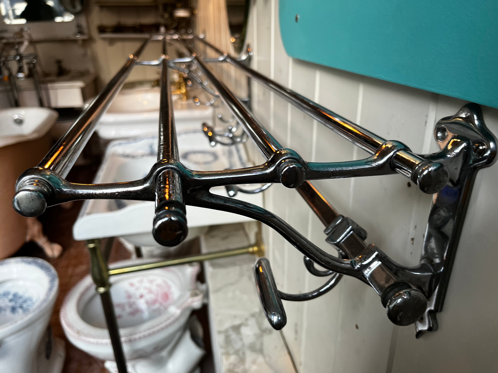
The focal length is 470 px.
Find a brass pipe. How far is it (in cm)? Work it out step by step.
Pixel: (191, 259)
Endpoints: (109, 273), (263, 247)
Apparent size = √((263 − 109)² + (273 − 247)²) = 156 px
Physical size ≈ 42.0 cm
Distance from the camera = focal length × physical size ÷ apparent size = 470 × 42.0 ÷ 156 = 126.5 cm
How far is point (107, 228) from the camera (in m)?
0.986
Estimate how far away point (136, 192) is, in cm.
38.4
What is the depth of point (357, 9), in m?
0.519
